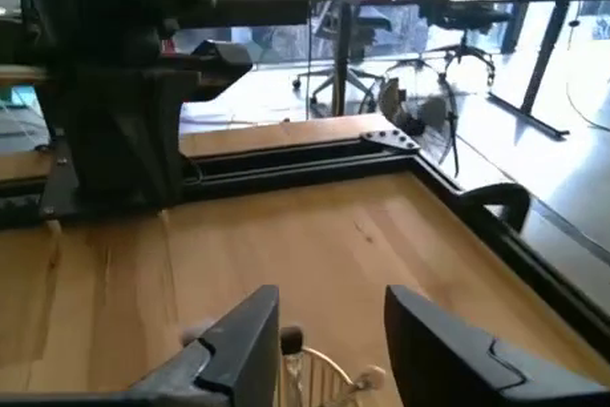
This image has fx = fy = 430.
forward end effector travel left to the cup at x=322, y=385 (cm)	15
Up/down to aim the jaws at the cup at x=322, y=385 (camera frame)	down
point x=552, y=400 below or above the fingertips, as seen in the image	below
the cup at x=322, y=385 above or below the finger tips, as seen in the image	below
